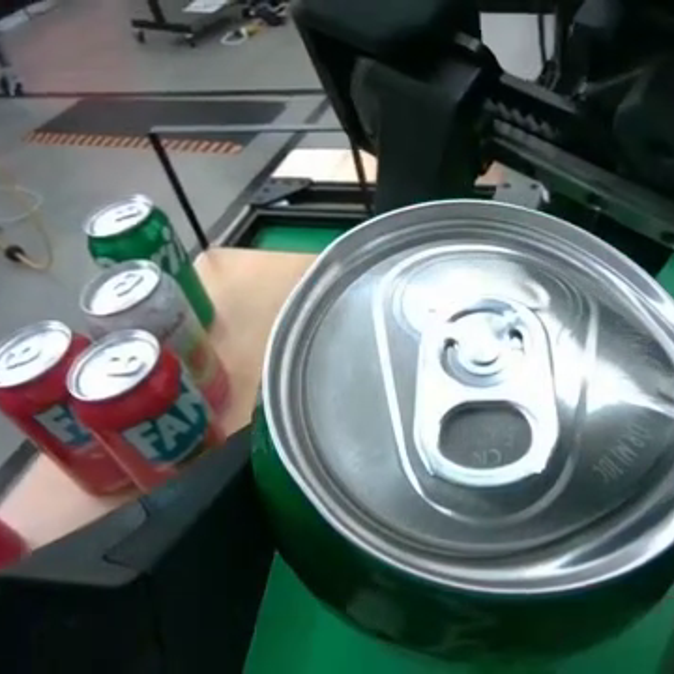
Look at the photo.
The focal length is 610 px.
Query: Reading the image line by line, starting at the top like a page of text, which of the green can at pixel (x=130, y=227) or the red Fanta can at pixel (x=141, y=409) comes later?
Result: the red Fanta can
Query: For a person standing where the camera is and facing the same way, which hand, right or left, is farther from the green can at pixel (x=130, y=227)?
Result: right
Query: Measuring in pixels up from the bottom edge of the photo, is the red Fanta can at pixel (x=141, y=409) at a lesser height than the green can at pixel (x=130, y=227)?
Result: yes
